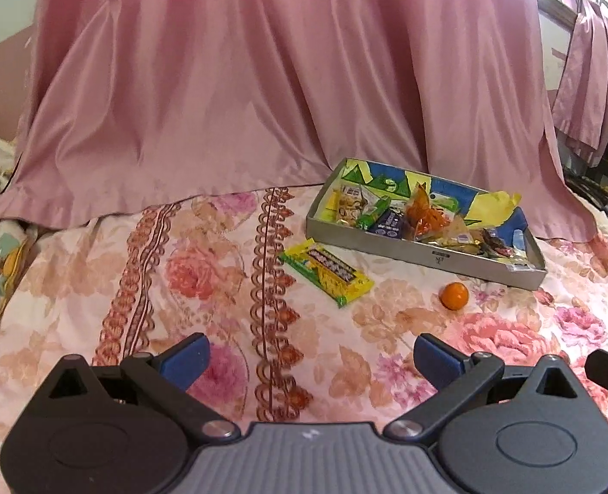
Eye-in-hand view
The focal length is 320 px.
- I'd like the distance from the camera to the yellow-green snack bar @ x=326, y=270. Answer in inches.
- 14.6 inches, roughly.
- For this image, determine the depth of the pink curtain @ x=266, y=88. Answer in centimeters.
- Estimated at 57.8 centimeters.
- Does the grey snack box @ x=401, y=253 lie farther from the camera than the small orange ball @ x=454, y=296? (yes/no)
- Yes
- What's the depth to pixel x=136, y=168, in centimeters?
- The depth is 51.2 centimeters.
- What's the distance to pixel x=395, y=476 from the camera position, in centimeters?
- Its depth is about 4.4 centimeters.
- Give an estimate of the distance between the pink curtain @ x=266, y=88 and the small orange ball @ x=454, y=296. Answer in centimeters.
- That's roughly 50.7 centimeters.
